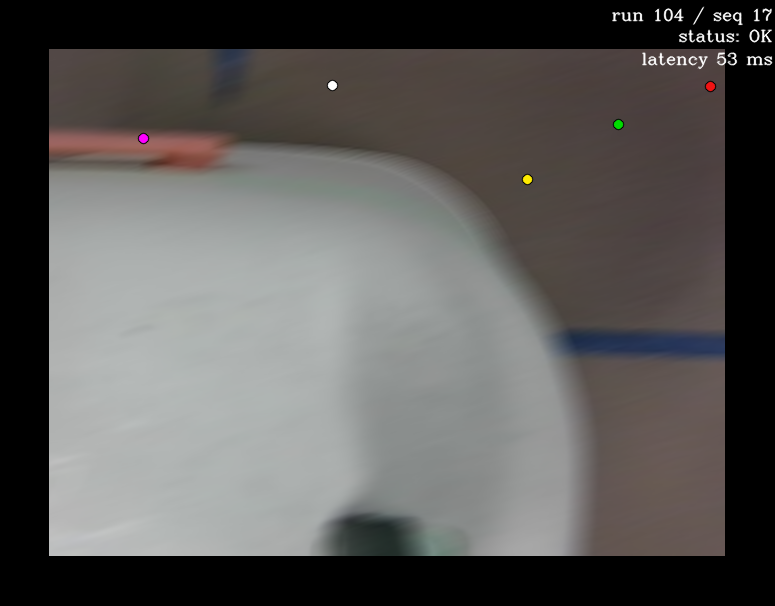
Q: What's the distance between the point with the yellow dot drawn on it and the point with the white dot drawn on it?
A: 8.6 cm
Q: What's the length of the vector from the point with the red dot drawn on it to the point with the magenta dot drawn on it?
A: 22.0 cm
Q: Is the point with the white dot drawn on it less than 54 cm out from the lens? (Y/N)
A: Y
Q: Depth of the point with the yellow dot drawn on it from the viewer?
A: 31.5 cm
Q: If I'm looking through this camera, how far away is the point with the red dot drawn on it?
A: 30.3 cm
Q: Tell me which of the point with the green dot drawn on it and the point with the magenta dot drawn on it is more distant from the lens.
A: The point with the green dot drawn on it
